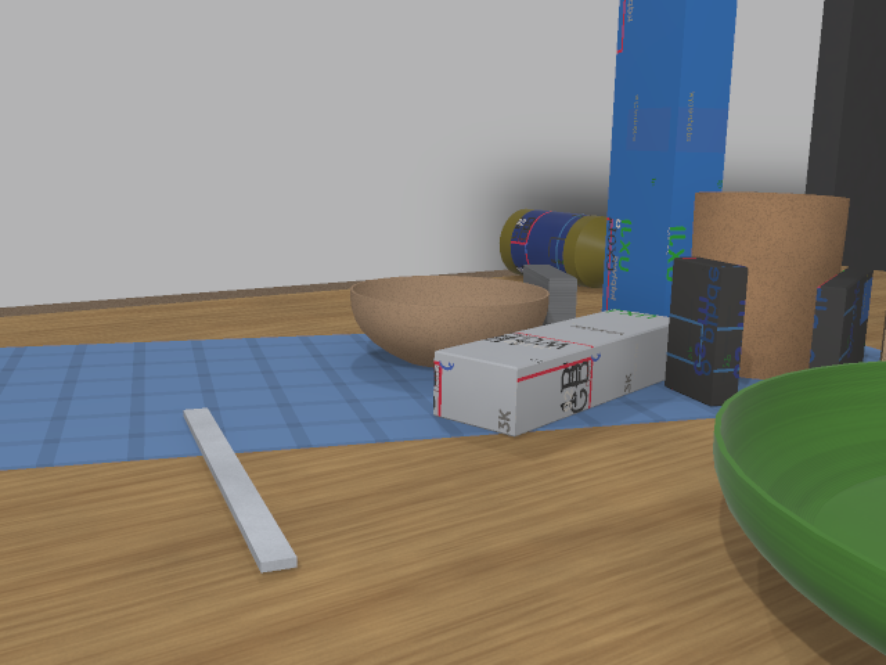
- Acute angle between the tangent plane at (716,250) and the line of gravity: 2 deg
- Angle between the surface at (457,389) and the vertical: 0 deg
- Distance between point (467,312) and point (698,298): 4.4 inches
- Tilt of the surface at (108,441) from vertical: 90 deg
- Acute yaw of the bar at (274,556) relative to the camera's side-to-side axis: 67 deg
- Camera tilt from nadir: 79 deg
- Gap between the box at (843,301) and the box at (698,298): 1.2 inches
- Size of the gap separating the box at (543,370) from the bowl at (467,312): 0.6 inches
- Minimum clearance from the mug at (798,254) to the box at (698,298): 1.2 inches
